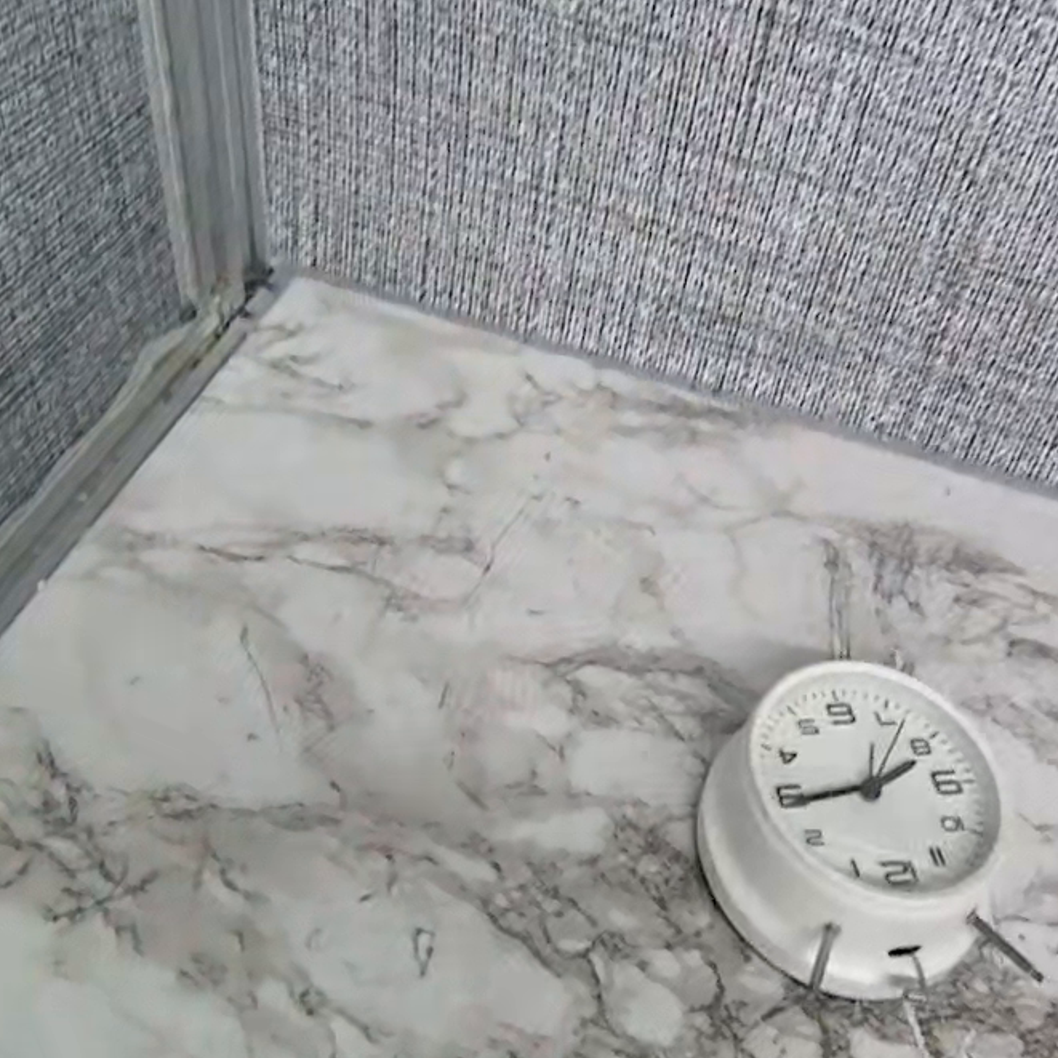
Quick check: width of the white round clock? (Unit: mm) About 110 mm.
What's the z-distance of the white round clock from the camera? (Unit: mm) About 394 mm.
